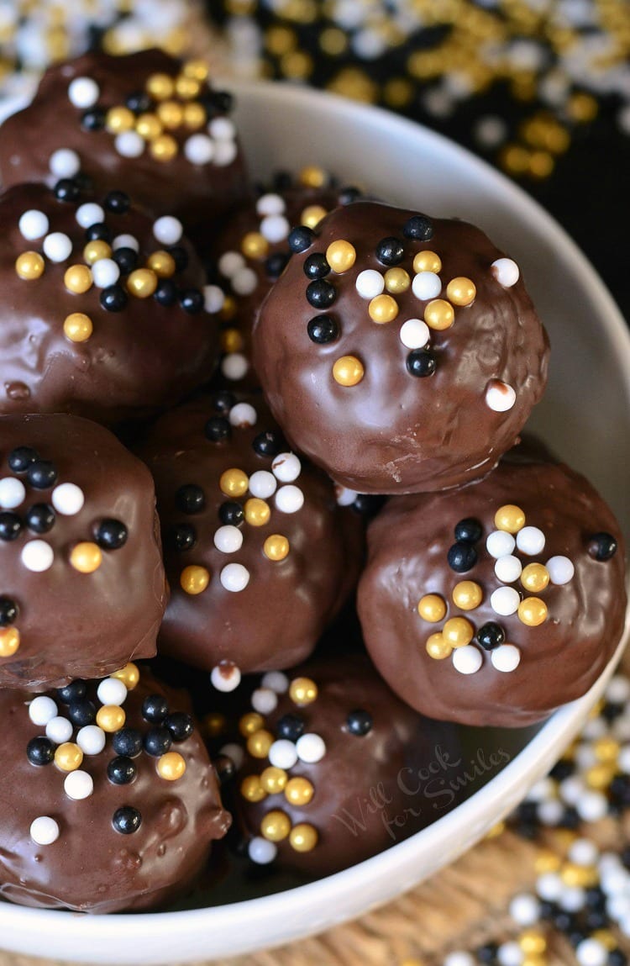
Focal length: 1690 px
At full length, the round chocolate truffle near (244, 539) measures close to 34mm.
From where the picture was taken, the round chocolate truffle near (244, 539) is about 206mm away.
